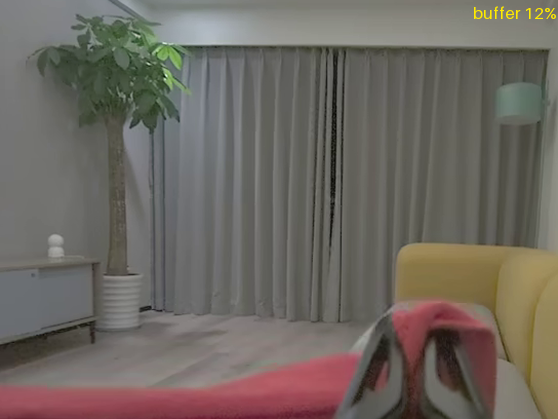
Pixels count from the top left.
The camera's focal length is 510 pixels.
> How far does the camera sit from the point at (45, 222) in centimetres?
336 cm.
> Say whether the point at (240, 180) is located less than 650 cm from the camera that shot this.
Yep.
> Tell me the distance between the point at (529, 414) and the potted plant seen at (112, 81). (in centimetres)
315 cm.
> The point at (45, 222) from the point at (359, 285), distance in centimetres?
200 cm.
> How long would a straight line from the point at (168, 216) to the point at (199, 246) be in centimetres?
33 cm.
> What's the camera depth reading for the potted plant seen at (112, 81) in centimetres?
350 cm.
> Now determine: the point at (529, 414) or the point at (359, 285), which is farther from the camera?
The point at (359, 285).
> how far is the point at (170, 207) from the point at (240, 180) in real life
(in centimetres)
59 cm.
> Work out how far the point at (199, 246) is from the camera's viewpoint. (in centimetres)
417 cm.
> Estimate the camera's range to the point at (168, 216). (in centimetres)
425 cm.
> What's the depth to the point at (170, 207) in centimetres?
425 cm.
